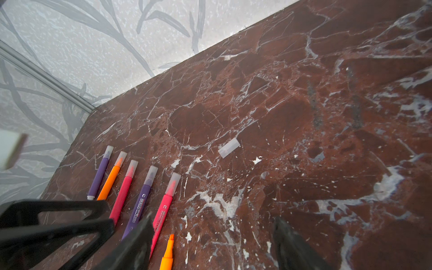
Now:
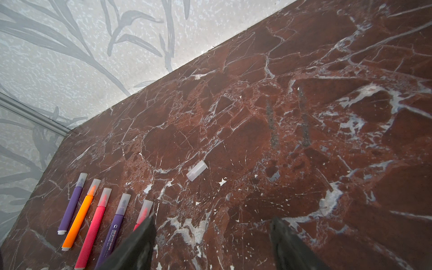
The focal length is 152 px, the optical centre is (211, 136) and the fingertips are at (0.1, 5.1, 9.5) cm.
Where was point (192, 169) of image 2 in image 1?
[223, 146]
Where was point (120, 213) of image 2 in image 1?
[148, 183]
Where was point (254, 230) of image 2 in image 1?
[294, 209]
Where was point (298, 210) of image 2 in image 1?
[348, 193]
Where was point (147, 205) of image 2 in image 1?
[176, 178]
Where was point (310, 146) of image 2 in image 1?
[362, 128]
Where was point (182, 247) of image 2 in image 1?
[213, 220]
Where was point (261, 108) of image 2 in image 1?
[301, 88]
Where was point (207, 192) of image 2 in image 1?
[240, 169]
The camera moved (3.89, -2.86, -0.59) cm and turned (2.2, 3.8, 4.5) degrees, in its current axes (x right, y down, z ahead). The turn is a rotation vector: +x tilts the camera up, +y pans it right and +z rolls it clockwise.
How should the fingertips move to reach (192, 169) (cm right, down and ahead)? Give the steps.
Match in image 1: (223, 146)
Lens distortion: small
Without the rotation = (223, 146) rotated by (-2.2, -3.8, -4.5) degrees = (214, 151)
Shift in x = 214 - 192 = 22 px
Pixels from centre = 214 - 211 = 3 px
Depth = (focal length * move right - pixels from centre * move ahead) / shift = (152 * 3.89 - 3 * (-0.59)) / 22 = (591.28 - (-1.77)) / 22 = 593.05 / 22 = 27.0 cm
Right of the camera ~ -3.2 cm
Down from the camera ~ 5.5 cm
Offset = (right, down, depth) - fingertips = (-3.2, 5.5, 27.0) - (0.1, 5.1, 9.5) = (-3.3, 0.4, 17.5) cm
Would the fingertips close on that exact spot? no
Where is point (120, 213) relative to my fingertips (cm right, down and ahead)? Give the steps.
Match in image 1: (148, 183)
Lens distortion: small
Without the rotation = (148, 183) rotated by (-2.2, -3.8, -4.5) degrees = (139, 196)
Shift in x = 139 - 120 = 19 px
Pixels from centre = 139 - 211 = -72 px
Depth = (focal length * move right - pixels from centre * move ahead) / shift = (152 * 3.89 - (-72) * (-0.59)) / 19 = (591.28 - 42.48) / 19 = 548.8 / 19 = 28.9 cm
Right of the camera ~ -17.4 cm
Down from the camera ~ 13.7 cm
Offset = (right, down, depth) - fingertips = (-17.4, 13.7, 28.9) - (0.1, 5.1, 9.5) = (-17.5, 8.6, 19.4) cm
Would the fingertips close on that exact spot? no
